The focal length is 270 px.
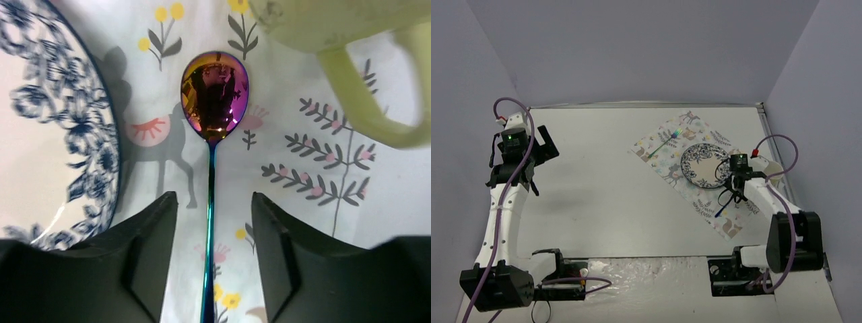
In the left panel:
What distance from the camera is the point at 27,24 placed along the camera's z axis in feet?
0.468

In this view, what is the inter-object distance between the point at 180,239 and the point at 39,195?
0.315 ft

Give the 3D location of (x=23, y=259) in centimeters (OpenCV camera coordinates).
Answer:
(-2.7, 1.4, 3.8)

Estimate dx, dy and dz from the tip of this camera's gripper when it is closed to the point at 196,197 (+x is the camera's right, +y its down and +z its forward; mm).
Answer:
(-11, 4, 27)

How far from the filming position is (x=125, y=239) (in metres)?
0.081

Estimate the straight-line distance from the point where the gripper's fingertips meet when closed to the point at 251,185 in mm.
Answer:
36

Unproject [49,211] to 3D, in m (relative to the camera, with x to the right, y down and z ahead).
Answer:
(-0.106, 0.033, 0.171)

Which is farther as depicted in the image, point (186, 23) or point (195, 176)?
point (195, 176)

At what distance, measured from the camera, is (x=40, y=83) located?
0.153 meters

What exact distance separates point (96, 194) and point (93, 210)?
1.0 centimetres

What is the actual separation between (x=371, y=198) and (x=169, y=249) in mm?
139

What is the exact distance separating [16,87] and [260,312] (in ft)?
0.728

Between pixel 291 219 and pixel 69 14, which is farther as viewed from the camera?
pixel 69 14

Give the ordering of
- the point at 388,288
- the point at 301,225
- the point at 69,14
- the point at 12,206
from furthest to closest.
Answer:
the point at 12,206
the point at 69,14
the point at 301,225
the point at 388,288

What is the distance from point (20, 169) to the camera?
166mm

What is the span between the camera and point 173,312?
0.638 feet

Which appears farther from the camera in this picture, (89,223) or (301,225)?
(89,223)

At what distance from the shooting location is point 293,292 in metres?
0.068

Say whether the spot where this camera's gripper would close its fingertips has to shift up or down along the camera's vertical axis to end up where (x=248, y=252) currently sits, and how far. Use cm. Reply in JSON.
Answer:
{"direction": "down", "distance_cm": 4.4}

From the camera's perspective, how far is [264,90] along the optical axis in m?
0.161

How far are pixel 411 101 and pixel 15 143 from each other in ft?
0.818

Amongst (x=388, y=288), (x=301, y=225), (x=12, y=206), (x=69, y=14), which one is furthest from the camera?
(x=12, y=206)

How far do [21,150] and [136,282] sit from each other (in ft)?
0.446

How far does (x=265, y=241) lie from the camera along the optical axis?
4.15 inches

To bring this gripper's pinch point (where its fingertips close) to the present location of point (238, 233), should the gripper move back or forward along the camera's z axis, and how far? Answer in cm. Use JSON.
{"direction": "forward", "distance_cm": 3.3}

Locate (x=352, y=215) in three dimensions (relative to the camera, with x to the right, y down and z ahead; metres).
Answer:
(0.096, 0.038, 0.181)

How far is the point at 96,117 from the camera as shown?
151mm
